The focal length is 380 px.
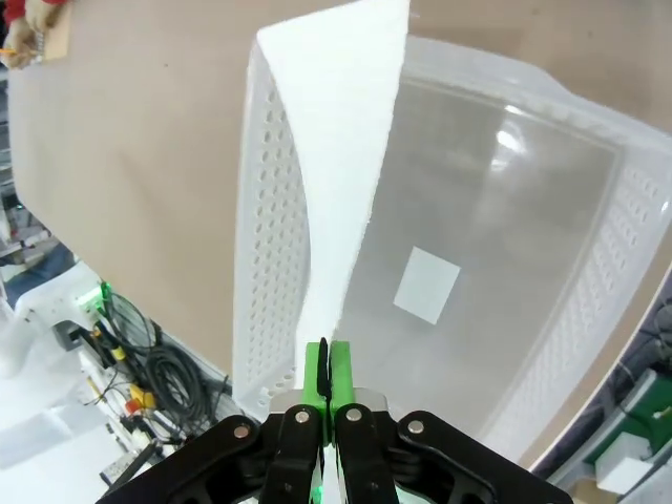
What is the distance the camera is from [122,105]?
37.4 centimetres

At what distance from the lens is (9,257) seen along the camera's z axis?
2.215m

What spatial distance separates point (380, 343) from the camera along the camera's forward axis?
0.985ft

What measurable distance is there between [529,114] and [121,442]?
161.5cm

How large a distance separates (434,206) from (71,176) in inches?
22.45

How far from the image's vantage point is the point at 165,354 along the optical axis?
31.35 inches

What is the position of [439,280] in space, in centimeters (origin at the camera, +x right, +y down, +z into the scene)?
(7.1, 1.3, 25.5)

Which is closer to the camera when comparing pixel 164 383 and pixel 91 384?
pixel 164 383

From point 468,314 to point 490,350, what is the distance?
3.3cm

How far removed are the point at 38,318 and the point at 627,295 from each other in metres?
1.048

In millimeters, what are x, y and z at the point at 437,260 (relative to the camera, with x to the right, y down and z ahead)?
(68, 0, 251)

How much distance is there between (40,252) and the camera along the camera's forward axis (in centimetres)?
247.9

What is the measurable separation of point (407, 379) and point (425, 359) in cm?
2.8

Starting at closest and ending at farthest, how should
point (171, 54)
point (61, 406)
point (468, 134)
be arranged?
point (468, 134) < point (171, 54) < point (61, 406)

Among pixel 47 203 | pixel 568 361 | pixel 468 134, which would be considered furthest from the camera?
pixel 47 203

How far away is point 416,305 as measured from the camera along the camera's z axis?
0.890 ft

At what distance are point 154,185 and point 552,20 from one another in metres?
0.400

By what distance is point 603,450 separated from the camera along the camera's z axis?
932 millimetres

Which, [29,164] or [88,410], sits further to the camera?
[88,410]

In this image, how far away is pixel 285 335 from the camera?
1.066 feet

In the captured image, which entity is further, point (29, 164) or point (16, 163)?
point (16, 163)

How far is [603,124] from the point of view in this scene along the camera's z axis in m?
0.118

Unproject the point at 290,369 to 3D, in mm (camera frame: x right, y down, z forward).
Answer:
(-44, 102, 350)
